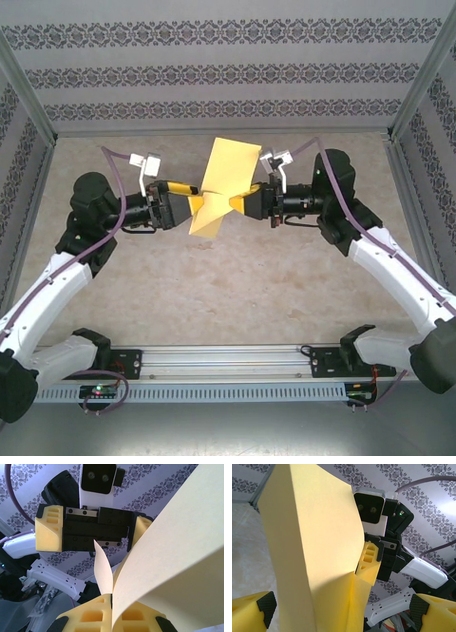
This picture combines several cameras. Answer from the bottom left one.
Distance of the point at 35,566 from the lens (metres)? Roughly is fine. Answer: 0.43 m
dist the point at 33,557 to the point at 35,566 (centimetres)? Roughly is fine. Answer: 4 cm
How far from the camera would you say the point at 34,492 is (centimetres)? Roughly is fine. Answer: 60 cm
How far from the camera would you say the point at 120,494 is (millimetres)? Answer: 656 mm
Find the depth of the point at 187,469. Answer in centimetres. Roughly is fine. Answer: 63 cm
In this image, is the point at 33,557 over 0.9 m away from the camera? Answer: no
